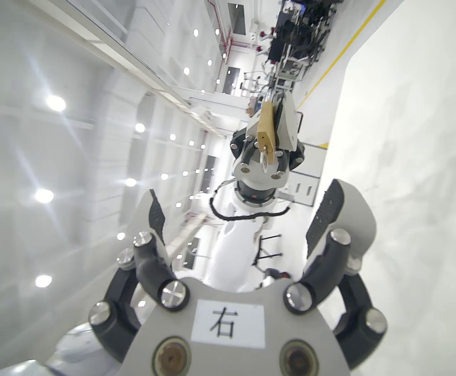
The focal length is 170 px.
The distance between the lens and the white label is 6 cm.
The object referred to as the white label is roughly 3 cm long.
